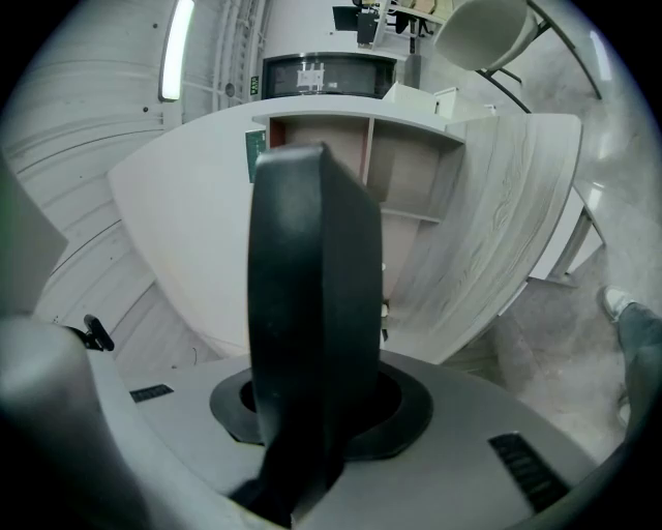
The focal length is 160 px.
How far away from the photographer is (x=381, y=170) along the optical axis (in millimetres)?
500

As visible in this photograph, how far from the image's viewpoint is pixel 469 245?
32.9cm

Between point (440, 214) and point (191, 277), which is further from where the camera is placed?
point (191, 277)

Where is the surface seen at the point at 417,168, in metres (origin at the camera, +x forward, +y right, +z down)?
(0.477, 0.316, -0.352)

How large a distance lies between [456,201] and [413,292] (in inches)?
15.64

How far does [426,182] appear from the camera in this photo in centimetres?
50.1

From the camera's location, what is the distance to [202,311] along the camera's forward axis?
1214 mm

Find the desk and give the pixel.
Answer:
(508,227)

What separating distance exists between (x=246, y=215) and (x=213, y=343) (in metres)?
2.128

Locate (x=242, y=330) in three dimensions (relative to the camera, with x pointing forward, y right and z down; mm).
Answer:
(1315, -848, 636)

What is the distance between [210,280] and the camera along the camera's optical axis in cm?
92.4

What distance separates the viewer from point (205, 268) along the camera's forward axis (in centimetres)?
86.3

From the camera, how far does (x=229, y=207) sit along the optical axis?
61.7 centimetres

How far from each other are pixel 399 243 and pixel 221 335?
78.71 inches

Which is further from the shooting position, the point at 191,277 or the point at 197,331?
the point at 197,331

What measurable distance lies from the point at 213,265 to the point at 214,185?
0.502m

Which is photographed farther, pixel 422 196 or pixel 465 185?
pixel 422 196

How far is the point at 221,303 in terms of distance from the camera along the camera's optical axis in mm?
1081
